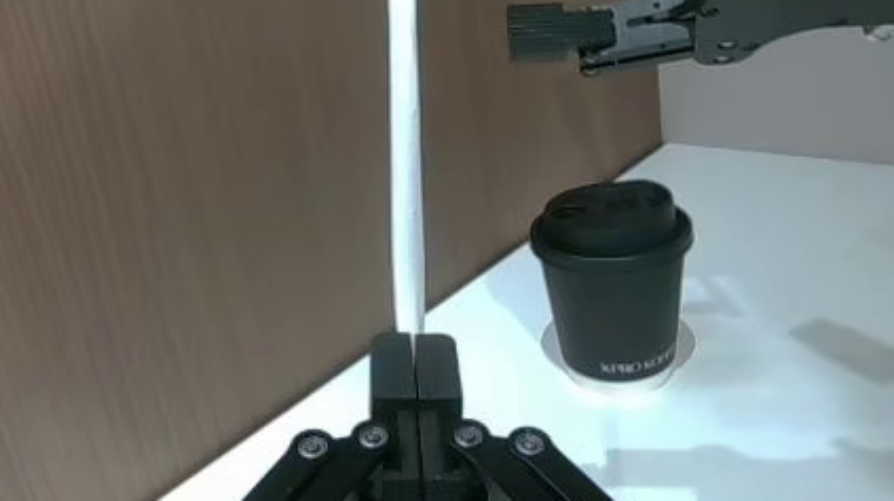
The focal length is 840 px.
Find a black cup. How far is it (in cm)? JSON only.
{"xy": [613, 284], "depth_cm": 43.3}
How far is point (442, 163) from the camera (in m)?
0.605
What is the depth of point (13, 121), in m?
0.372
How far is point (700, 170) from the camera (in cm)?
79.4
